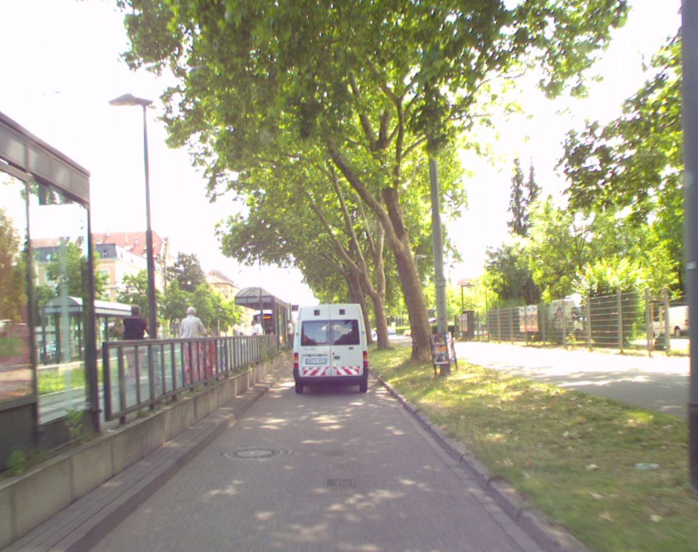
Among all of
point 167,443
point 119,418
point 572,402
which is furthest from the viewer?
point 572,402

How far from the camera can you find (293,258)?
5297 centimetres

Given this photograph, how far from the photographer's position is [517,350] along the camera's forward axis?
26681mm

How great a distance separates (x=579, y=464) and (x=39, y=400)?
518 centimetres

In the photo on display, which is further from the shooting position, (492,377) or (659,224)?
(659,224)

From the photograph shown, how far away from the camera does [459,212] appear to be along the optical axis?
50395 mm

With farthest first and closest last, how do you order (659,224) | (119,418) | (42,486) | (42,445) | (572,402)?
(659,224) → (572,402) → (119,418) → (42,445) → (42,486)

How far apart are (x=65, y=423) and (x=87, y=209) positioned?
2239 mm

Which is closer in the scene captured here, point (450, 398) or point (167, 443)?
point (167, 443)

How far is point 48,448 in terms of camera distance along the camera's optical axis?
193 inches

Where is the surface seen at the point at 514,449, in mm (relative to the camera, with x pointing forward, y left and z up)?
(7328, -1935, -2032)

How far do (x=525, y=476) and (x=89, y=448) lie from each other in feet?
13.6

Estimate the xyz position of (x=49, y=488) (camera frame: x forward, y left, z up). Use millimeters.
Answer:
(4614, 2357, -1639)

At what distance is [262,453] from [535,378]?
8.27 m

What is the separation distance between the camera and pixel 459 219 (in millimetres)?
51784

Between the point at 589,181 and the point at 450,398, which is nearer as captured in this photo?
the point at 450,398

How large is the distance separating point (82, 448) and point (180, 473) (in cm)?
154

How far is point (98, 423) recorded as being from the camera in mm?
6270

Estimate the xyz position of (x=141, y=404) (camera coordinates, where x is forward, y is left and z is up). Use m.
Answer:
(7.56, 2.61, -1.60)

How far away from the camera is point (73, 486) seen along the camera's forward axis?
5096 mm

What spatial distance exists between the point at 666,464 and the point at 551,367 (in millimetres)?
11526

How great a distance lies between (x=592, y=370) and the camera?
1537cm

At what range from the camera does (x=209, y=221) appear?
47351 mm
